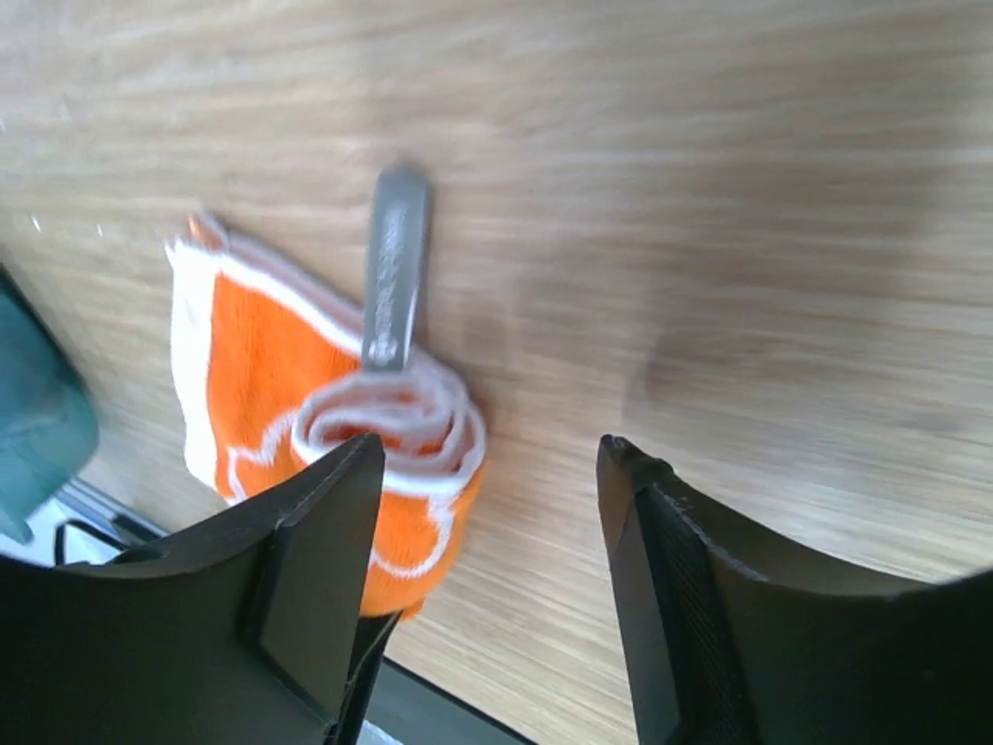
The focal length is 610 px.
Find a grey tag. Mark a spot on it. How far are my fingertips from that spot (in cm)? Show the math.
Where the fingertips would meet: at (487, 445), depth ≈ 14.9 cm
Grey tag: at (401, 205), depth ≈ 15.6 cm
Ahead = object depth - fingertip depth = 15.6 - 14.9 = 0.7 cm
Right of the fingertips ≈ -2.2 cm
Down from the fingertips ≈ -6.1 cm
Total distance = √(ahead² + right² + down²) = √(0.7² + (-2.2)² + (-6.1)²) = 6.5 cm
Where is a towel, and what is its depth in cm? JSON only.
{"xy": [273, 391], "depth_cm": 21.7}
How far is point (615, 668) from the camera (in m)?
0.227
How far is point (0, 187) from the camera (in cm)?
29.7
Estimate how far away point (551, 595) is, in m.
0.224
